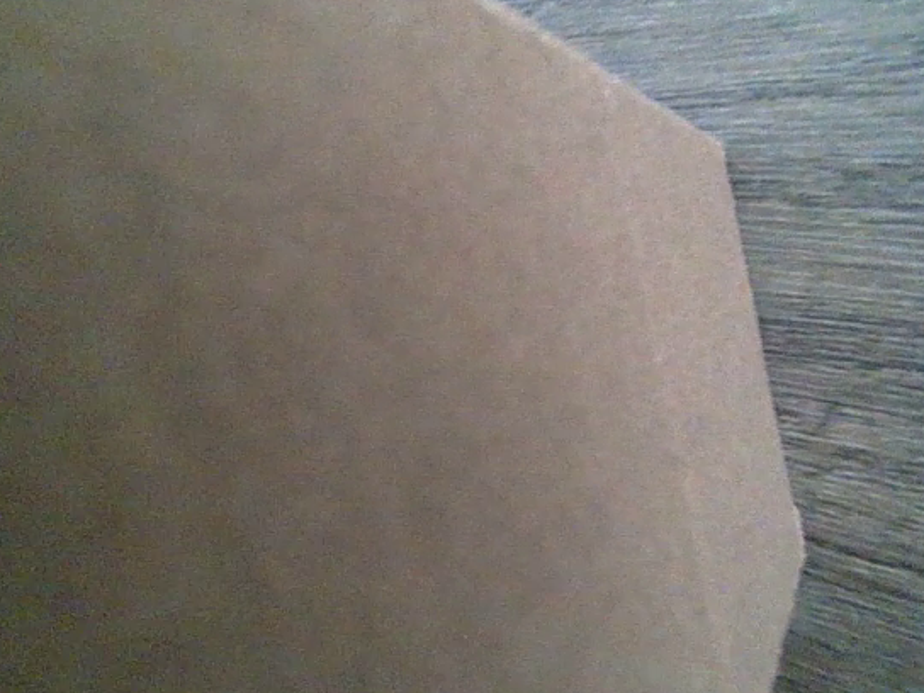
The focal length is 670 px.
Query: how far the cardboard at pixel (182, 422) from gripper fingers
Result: 86 mm
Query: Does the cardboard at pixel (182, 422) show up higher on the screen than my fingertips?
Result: yes
